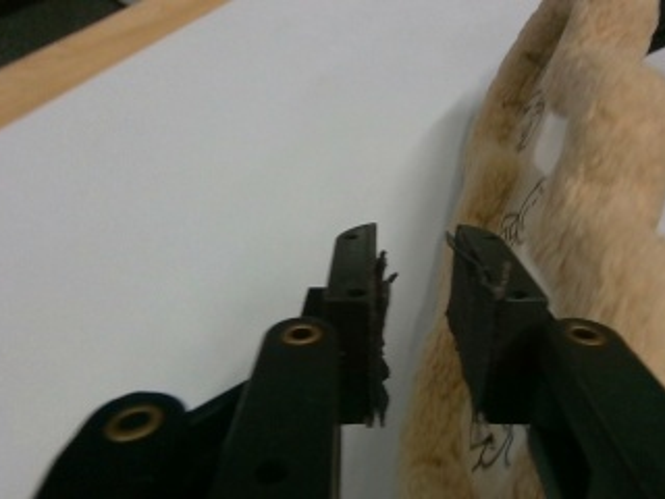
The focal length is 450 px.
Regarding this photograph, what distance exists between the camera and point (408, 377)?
0.213 metres

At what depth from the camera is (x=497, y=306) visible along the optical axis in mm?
74

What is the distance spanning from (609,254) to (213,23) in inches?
15.24

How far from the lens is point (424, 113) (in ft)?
1.061

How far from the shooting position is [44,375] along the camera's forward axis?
21.8 centimetres

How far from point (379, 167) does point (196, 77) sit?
0.523 ft

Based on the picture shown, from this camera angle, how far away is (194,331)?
22.9 centimetres

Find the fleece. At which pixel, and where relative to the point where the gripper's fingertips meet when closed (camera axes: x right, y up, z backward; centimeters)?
[607, 208], offset (4.3, 1.6, 1.3)

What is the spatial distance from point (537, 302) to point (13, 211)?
0.967ft

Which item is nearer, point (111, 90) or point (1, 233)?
point (1, 233)

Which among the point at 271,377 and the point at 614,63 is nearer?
the point at 271,377

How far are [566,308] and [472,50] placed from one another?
1.107 ft

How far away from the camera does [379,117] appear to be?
0.320 m

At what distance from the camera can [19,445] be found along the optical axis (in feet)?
0.659

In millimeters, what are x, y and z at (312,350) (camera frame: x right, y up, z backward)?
(-3, -16, -71)

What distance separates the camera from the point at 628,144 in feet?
0.401

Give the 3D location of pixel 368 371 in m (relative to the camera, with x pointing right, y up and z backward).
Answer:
(0.007, -0.022, -0.082)
